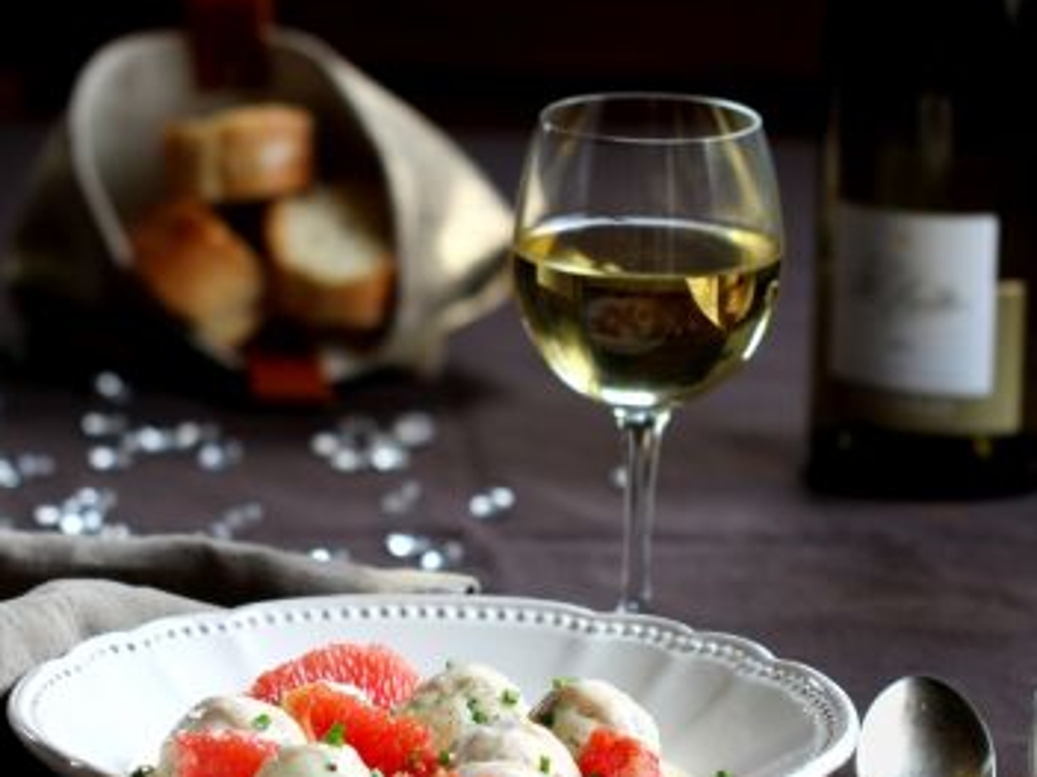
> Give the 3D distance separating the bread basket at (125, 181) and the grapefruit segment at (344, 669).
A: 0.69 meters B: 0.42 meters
A: 0.69 meters
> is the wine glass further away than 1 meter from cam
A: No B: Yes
B: Yes
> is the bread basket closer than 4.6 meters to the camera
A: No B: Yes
B: Yes
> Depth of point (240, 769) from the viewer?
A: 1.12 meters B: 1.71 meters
A: 1.12 meters
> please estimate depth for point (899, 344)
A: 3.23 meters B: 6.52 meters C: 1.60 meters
C: 1.60 meters
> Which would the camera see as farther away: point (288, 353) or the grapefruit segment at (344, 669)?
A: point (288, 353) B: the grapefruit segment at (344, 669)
A: point (288, 353)
